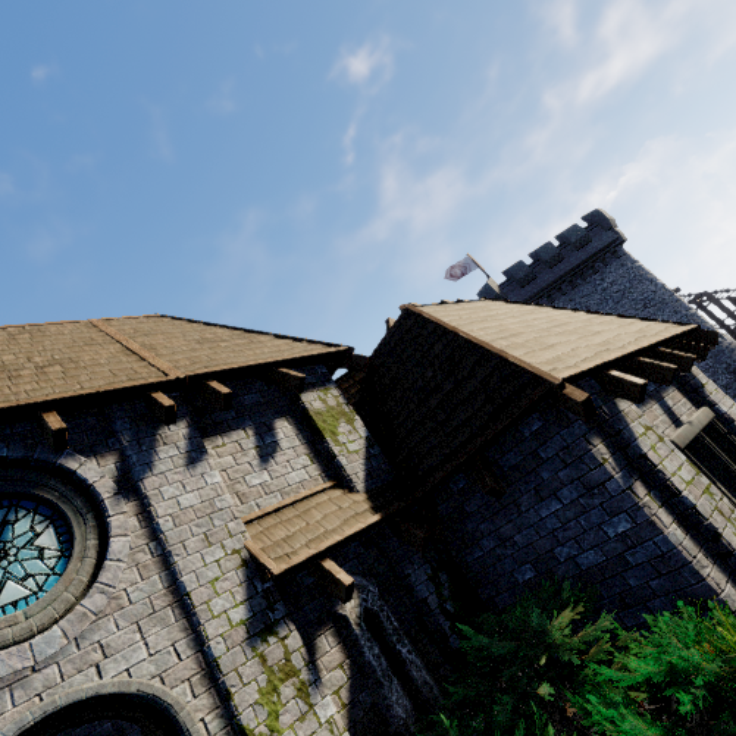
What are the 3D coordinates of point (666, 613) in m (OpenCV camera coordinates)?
(2.95, 2.46, 4.91)

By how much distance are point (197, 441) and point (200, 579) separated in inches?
73.7

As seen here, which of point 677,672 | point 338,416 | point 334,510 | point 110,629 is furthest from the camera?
point 338,416

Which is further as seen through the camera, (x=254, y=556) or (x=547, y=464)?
(x=547, y=464)

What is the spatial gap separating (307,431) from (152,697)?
421 centimetres

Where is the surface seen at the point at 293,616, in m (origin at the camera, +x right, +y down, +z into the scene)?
(-0.95, 3.09, 5.74)

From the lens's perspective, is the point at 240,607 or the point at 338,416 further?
the point at 338,416

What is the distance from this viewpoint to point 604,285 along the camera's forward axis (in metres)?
36.3

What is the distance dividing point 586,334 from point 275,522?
6134 mm

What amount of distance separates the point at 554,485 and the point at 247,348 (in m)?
5.36

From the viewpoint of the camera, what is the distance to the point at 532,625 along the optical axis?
4.94m

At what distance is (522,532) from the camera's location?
6.72 m

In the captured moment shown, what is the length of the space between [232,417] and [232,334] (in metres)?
2.48

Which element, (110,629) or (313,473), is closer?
(110,629)

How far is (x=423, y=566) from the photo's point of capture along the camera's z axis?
22.9 feet

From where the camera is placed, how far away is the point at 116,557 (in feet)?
16.4

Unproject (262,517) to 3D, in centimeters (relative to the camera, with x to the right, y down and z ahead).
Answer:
(-149, 209, 638)

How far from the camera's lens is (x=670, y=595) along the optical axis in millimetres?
5575

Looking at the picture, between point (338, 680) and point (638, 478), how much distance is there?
14.4 ft

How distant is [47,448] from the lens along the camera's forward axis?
537cm

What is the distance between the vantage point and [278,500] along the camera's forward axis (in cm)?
670

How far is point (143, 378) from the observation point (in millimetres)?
6455

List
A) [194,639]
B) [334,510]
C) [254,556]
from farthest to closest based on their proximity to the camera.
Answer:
[334,510]
[254,556]
[194,639]
